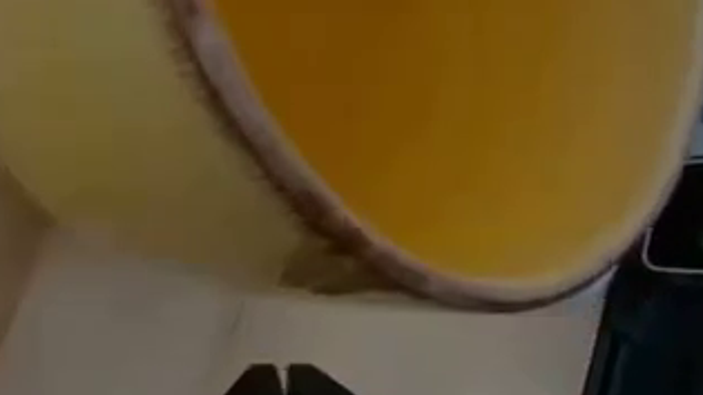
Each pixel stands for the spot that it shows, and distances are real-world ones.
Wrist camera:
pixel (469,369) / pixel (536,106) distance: 11.8cm.
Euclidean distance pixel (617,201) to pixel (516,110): 2.4cm.
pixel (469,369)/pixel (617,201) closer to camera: Pixel (617,201).
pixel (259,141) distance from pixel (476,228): 5.4cm.
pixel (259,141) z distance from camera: 6.3cm.
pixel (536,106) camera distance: 12.4cm.
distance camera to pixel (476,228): 10.9cm.
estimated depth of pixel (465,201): 11.6cm.
